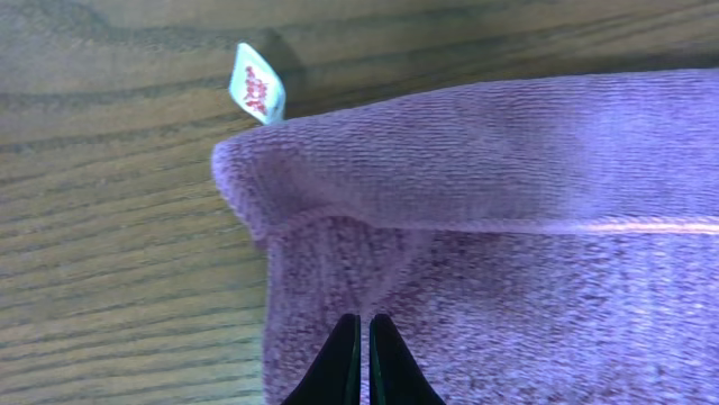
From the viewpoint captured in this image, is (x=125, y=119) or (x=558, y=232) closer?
(x=558, y=232)

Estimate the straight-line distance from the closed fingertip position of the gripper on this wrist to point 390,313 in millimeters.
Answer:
19

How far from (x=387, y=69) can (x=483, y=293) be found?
76mm

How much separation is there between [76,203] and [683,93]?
189mm

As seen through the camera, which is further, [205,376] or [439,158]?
[205,376]

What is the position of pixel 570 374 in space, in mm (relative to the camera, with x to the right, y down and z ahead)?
(62, 51, 107)

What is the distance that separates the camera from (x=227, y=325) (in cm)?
12.0

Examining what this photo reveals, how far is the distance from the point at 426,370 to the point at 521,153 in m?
0.07

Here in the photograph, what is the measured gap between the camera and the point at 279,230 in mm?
109

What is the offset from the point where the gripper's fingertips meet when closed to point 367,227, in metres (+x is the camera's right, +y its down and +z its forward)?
(0.003, -0.026, 0.013)

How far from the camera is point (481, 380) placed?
110mm

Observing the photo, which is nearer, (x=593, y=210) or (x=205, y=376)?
(x=593, y=210)

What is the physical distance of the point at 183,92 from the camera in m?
0.12

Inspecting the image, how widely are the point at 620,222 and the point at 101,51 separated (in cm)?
17.5

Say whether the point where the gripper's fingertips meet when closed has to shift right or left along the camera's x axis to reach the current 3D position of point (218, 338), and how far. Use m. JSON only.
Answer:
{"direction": "left", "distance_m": 0.047}

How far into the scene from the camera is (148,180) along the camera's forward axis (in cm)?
12.4

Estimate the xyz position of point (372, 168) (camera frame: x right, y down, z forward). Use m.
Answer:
(0.003, -0.009, 0.096)

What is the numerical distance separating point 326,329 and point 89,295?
8.5 cm

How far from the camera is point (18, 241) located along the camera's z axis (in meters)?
0.13

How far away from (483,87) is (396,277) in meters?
0.06

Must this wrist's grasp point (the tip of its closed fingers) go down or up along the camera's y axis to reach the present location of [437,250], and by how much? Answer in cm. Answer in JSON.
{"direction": "up", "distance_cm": 2.0}

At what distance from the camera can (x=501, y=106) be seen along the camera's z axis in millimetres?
97

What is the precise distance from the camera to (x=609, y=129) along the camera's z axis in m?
0.10

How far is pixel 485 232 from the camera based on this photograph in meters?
0.11

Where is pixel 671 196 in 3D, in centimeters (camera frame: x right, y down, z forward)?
(8.5, -0.2, 9.9)
